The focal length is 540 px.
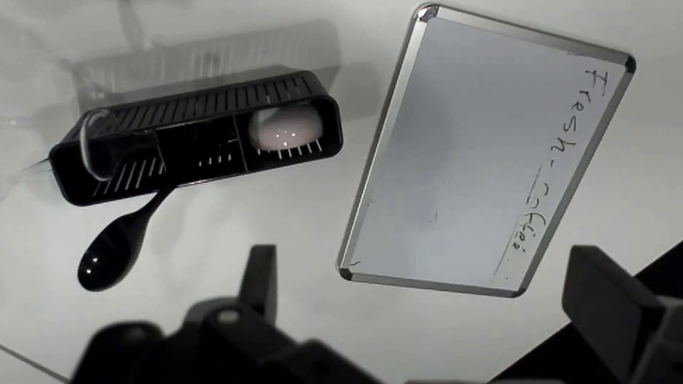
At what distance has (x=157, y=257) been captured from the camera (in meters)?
0.66

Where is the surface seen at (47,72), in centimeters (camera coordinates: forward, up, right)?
(54.1, 12.3, -30.2)

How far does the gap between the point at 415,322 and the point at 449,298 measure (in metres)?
0.06

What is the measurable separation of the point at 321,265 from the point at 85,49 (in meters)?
0.38

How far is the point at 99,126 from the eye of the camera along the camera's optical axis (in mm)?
495

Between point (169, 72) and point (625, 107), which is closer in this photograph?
point (169, 72)

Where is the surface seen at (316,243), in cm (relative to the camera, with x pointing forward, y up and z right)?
(69.8, -6.8, -3.3)

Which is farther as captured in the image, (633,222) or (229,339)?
(633,222)

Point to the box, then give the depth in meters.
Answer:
[211, 102], 0.521 meters

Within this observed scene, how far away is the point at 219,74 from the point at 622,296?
0.51 metres

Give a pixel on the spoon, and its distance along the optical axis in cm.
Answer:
(111,251), 42.5 cm

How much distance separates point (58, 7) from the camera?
51.6 cm

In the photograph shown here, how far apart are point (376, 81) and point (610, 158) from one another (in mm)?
345

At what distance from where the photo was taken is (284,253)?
696 mm

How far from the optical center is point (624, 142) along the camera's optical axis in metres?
0.72

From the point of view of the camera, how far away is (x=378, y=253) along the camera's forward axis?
0.72 metres

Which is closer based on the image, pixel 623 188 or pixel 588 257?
pixel 588 257

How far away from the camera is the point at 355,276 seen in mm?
731

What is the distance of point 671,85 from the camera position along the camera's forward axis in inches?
27.29
